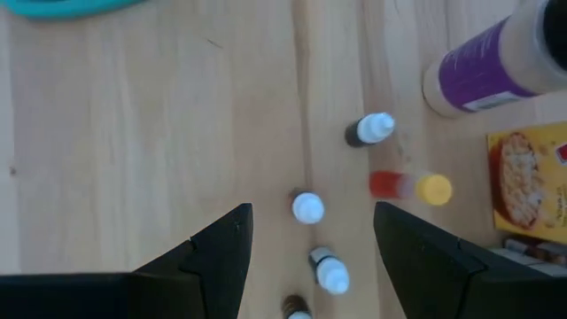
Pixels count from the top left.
Which object has the smaller distance to the gripper's fingertips, the round white cap located at 307,207 or the yellow cap located at 434,189?
=> round white cap
Should the robot shift its gripper right or left to close the space between the gripper and the tiny white-capped bottle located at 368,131?
=> right
in the photo, does the yellow cap located at 434,189 have to go down or up to get to the tiny white-capped bottle?
=> up
